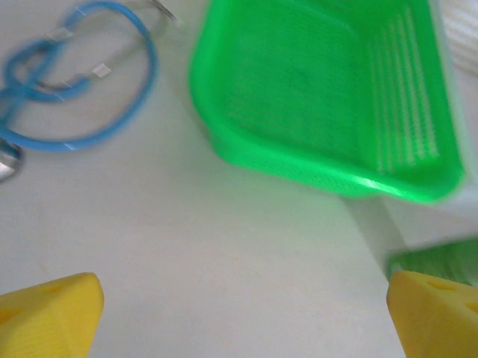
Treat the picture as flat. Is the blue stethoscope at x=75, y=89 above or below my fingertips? above
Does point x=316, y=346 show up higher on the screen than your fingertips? no
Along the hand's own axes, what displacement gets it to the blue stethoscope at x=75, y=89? left 6.4 inches; up 1.1 inches; forward 8.8 inches
